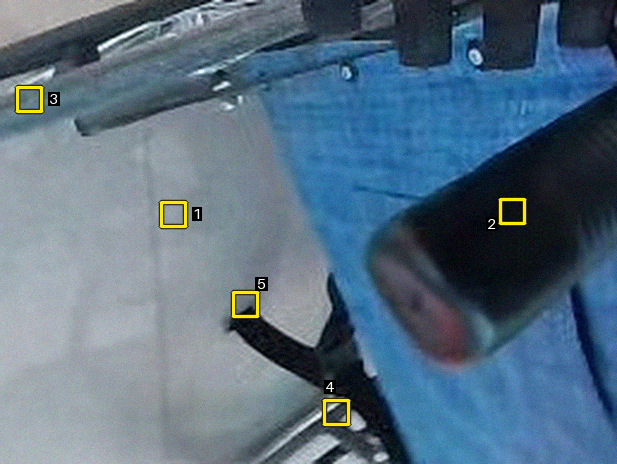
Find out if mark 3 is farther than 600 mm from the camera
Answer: No
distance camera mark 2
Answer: Around 110 mm.
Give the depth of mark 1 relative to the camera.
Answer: Close to 874 mm.
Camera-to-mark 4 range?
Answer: Roughly 953 mm from the viewpoint.
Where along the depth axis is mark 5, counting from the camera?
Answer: Around 927 mm.
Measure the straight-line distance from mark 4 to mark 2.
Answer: It comes to 873 mm.
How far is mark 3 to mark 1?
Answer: About 443 mm.
